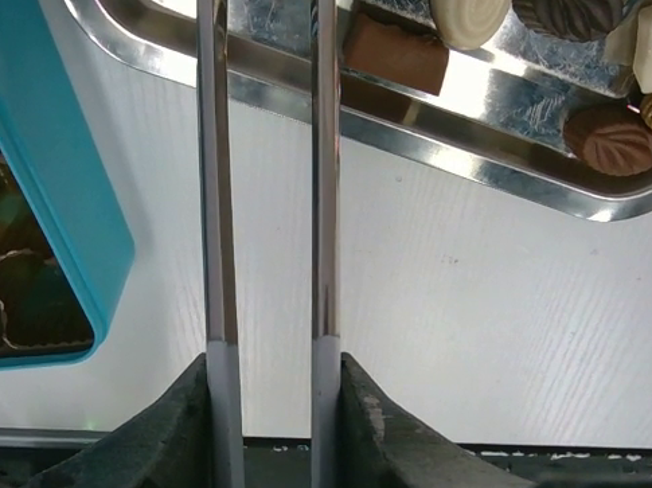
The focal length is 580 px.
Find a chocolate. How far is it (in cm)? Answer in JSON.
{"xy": [608, 139], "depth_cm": 21.8}
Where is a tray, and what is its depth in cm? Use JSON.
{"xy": [481, 133], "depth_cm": 23.0}
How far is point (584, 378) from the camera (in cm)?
32.7
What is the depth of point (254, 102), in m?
0.218
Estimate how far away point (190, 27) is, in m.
0.208
